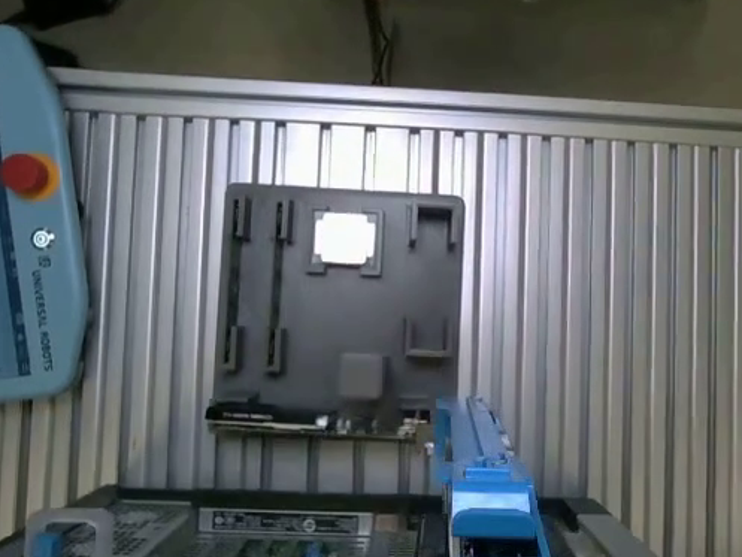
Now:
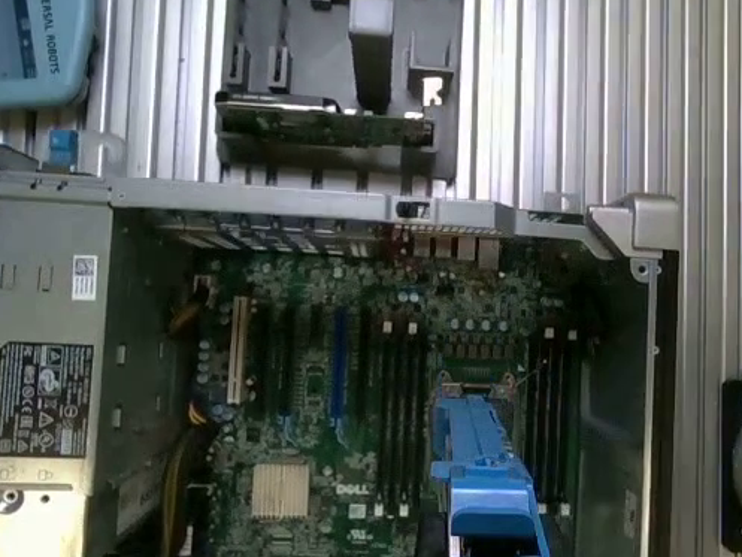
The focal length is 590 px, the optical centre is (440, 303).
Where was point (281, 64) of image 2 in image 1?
[275, 347]
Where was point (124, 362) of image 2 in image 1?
out of view
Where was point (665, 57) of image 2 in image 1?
[673, 306]
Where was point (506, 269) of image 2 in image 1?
hidden
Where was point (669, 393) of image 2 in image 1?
out of view
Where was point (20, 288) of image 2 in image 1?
out of view
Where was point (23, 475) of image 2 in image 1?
out of view
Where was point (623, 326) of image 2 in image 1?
out of view
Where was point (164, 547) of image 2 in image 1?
out of view
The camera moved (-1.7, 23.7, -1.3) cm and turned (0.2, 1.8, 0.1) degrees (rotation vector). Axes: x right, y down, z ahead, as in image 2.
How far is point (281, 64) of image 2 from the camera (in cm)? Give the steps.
In image 1: (275, 347)
Lens distortion: small
Without the rotation = (275, 347) rotated by (-0.2, -1.8, -0.1) degrees = (255, 350)
Shift in y = 350 - 64 = 286 px
Pixels from centre = 350 - 303 = 47 px
Depth = (focal length * move down - pixels from centre * move ahead) / shift = (590 * 23.7 - 47 * (-1.3)) / 286 = (13983 - (-61.1)) / 286 = 14044.1 / 286 = 49.1 cm
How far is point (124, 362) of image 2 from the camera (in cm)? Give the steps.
In image 1: out of view, so can't triangulate
Depth by eye: about 36.1 cm
